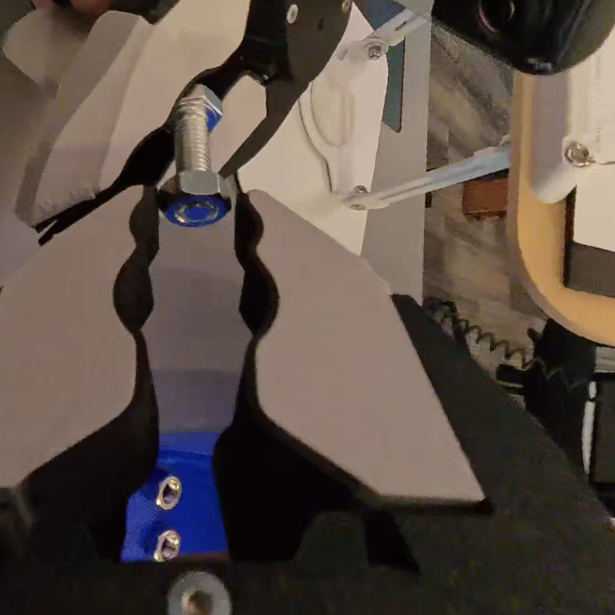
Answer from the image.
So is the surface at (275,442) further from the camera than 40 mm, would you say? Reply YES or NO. YES
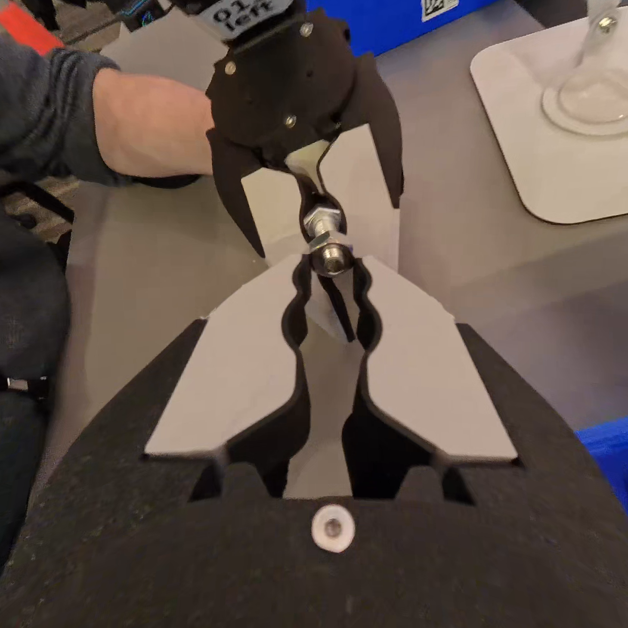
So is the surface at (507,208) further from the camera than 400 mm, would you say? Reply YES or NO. NO
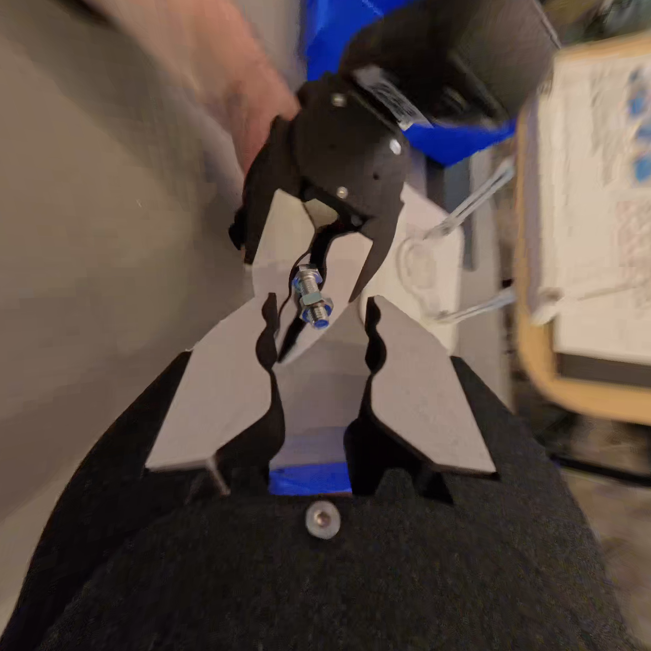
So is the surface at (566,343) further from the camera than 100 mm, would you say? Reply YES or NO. YES
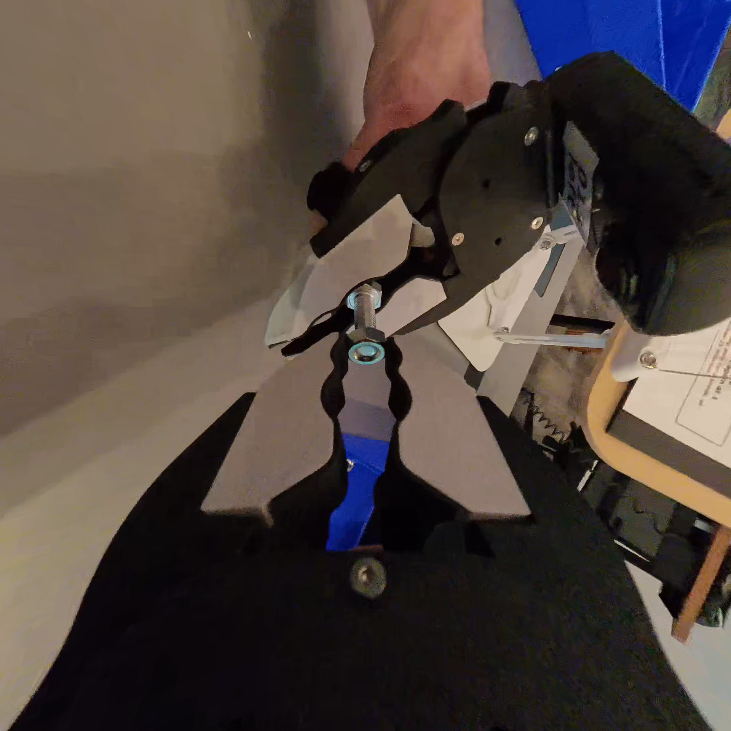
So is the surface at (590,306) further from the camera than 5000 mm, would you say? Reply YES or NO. NO
